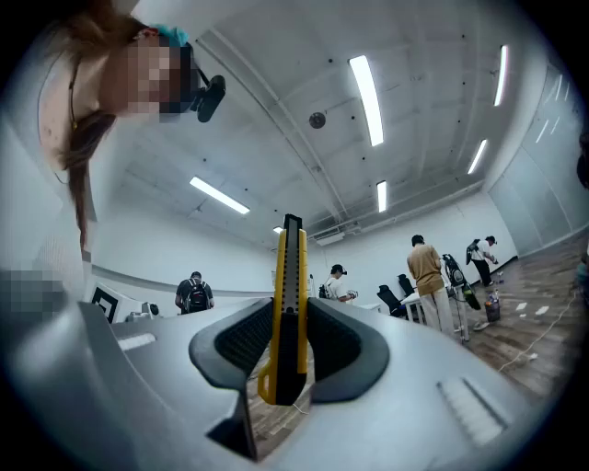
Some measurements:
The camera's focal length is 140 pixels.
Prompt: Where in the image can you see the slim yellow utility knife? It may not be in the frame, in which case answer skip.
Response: (286,277)

